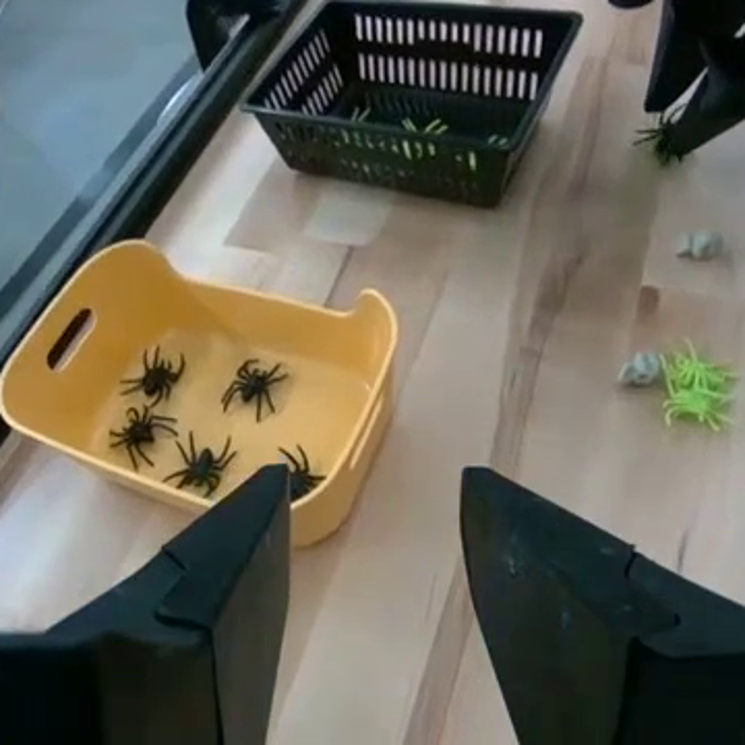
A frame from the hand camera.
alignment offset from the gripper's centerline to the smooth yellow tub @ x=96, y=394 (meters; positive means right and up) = (-0.12, -0.06)
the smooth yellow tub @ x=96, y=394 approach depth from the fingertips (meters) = 0.20
